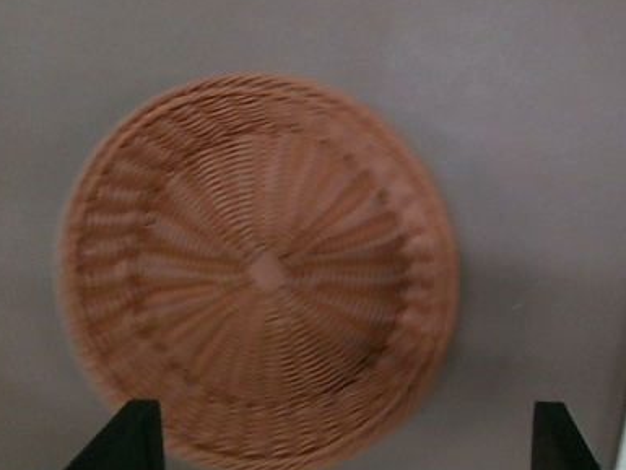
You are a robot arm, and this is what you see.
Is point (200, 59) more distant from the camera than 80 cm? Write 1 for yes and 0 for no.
0
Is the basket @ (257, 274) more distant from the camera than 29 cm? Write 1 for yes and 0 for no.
1
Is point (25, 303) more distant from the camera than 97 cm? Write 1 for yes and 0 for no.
0
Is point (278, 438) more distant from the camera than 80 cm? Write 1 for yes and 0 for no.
0
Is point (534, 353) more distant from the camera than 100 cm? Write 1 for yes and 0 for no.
0
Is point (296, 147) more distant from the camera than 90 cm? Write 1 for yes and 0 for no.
0
